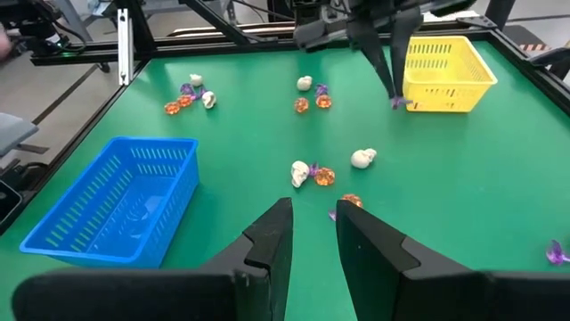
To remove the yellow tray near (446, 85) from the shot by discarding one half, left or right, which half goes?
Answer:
Right
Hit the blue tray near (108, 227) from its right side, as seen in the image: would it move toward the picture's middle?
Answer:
No
